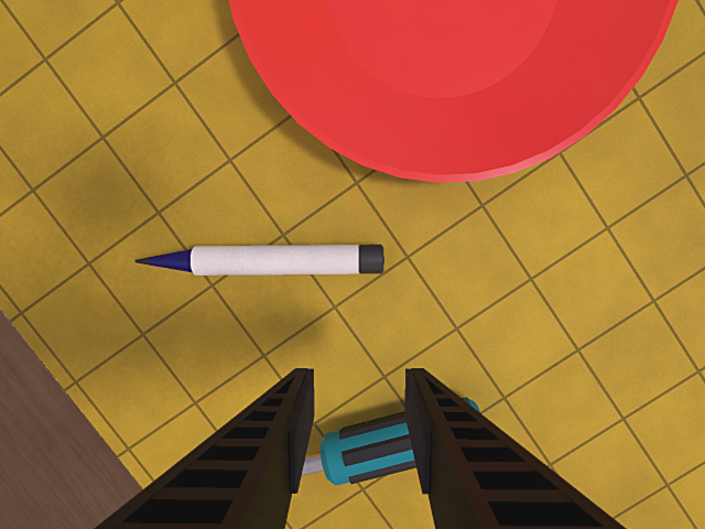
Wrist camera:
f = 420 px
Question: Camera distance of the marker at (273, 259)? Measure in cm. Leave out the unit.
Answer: 17.8

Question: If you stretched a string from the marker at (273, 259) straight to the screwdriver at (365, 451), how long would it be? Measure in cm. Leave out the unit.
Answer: 9.0

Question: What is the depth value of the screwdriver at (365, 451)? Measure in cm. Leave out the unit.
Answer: 17.7

